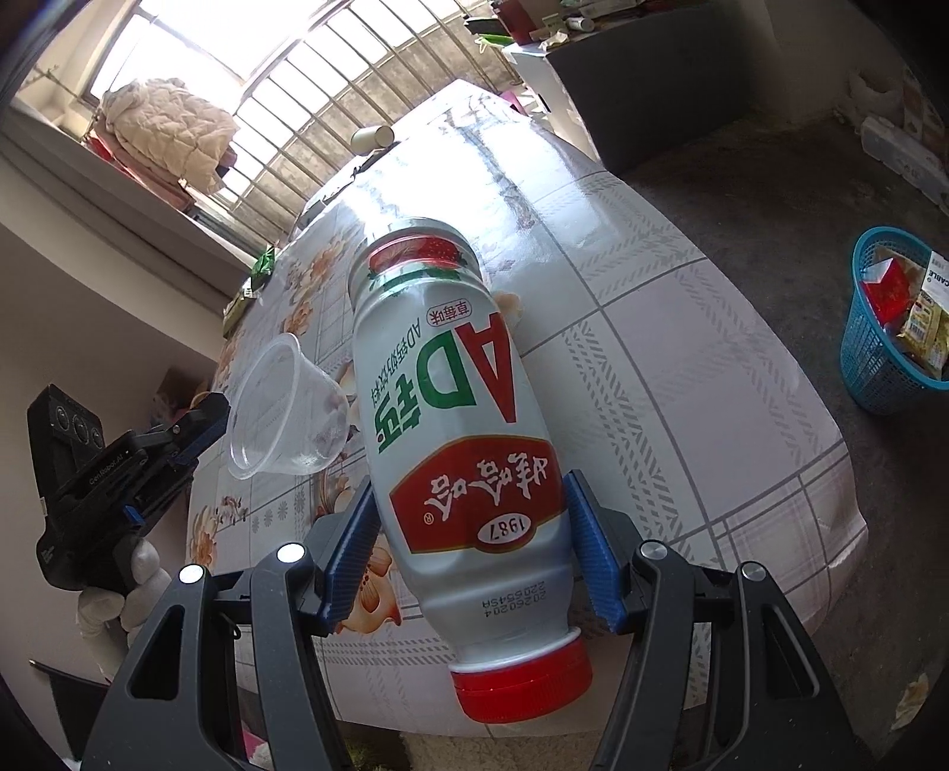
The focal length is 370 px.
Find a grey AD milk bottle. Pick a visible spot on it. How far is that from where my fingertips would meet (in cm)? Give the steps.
Where the fingertips would meet: at (473, 494), depth ~ 12.9 cm
Grey AD milk bottle: at (457, 427), depth ~ 9.8 cm
Ahead = object depth - fingertip depth = 9.8 - 12.9 = -3.1 cm
Right of the fingertips ~ -0.5 cm
Down from the fingertips ~ -2.7 cm
Total distance = sqrt(ahead**2 + right**2 + down**2) = sqrt((-3.1)**2 + (-0.5)**2 + (-2.7)**2) = 4.1 cm
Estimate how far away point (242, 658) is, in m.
0.196
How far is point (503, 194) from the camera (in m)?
0.224
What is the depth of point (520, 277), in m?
0.182
